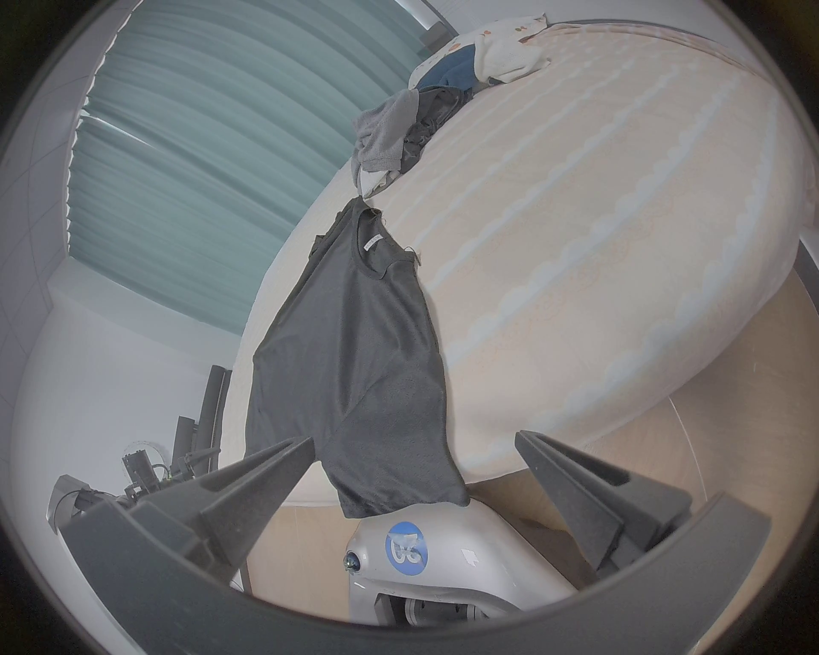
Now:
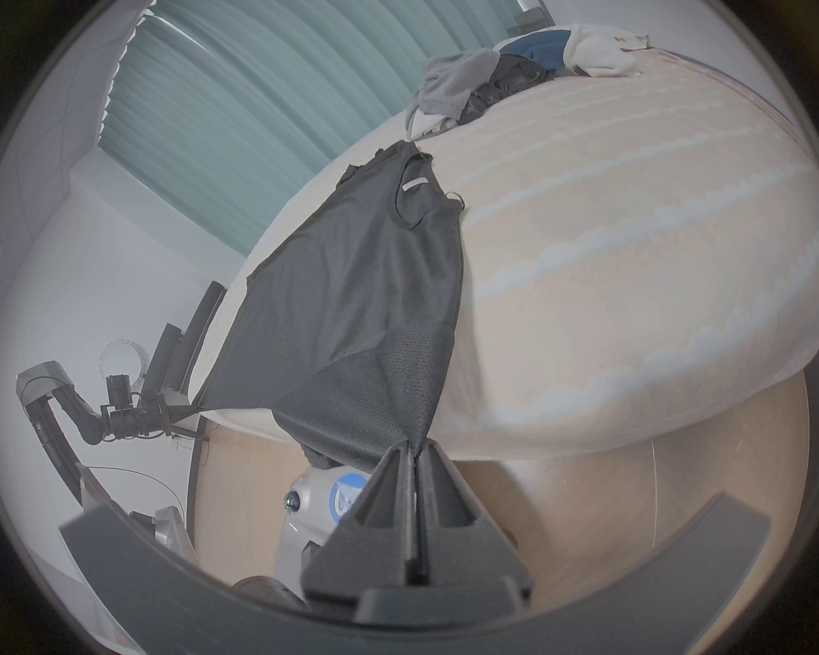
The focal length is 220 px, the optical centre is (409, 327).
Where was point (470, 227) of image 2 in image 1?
[437, 287]
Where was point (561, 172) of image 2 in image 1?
[502, 209]
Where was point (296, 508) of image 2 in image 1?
[357, 567]
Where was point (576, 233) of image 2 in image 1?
[526, 275]
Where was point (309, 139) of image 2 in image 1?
[270, 211]
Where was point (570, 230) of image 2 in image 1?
[520, 272]
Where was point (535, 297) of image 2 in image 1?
[504, 345]
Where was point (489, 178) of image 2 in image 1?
[441, 231]
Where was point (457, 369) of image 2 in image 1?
[458, 419]
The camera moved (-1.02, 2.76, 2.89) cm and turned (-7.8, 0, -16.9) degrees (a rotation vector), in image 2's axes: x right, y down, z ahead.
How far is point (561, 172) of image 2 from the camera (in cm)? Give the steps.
In image 1: (502, 209)
Lens distortion: too large to triangulate
Estimated depth ≈ 13.9 cm
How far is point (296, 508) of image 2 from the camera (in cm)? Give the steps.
In image 1: (357, 567)
Lens distortion: too large to triangulate
Estimated depth ≈ 32.3 cm
